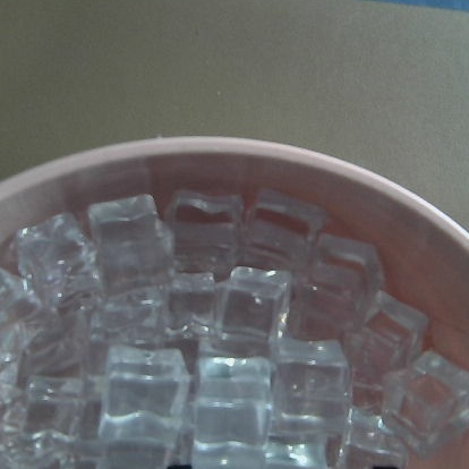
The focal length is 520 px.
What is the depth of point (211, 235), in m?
0.17
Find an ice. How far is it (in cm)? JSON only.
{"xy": [428, 406], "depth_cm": 17.2}
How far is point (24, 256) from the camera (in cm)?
15.8
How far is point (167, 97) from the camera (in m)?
0.21
